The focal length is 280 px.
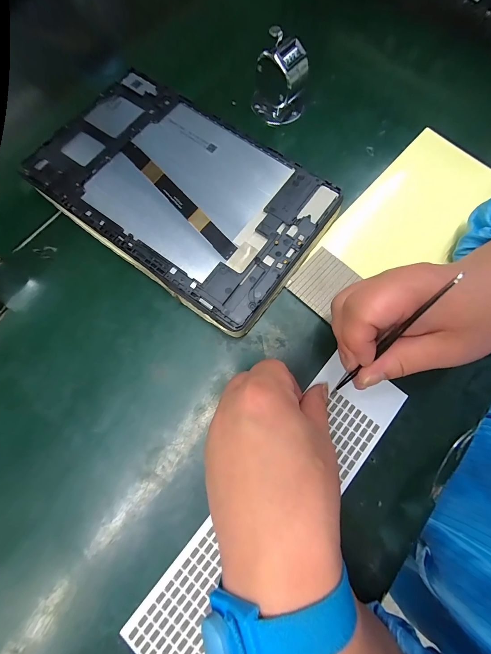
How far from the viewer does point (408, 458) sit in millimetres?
212

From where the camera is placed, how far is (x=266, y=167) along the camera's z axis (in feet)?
0.807

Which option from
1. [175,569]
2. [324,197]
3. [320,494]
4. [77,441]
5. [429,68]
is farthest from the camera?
[429,68]

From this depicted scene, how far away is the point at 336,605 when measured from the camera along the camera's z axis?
4.55 inches

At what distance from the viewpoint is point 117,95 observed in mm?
257

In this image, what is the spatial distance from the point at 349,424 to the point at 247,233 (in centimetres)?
16.9

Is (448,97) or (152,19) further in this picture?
(152,19)

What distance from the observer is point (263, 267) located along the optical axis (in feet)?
0.707

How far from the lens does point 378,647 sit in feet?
0.497

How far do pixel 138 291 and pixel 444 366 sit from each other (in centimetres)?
23.1

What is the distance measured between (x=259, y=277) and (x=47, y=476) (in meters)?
0.216

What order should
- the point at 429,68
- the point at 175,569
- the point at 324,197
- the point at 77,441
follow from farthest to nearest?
the point at 429,68 > the point at 324,197 > the point at 77,441 > the point at 175,569

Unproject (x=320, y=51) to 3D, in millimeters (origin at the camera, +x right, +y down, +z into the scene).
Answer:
(117, -431, 423)

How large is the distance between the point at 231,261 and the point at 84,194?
14.0cm

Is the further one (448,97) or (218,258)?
(448,97)

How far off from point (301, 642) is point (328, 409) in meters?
0.128

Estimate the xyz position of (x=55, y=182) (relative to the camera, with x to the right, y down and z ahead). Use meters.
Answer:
(-0.162, -0.124, 0.233)

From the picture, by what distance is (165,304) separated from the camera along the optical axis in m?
0.235

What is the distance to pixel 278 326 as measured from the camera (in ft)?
0.763

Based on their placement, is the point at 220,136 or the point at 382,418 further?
the point at 220,136

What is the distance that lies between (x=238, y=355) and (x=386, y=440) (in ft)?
0.423

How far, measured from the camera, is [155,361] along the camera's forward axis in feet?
0.745

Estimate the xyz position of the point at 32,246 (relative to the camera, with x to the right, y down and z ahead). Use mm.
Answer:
(-189, -72, 244)
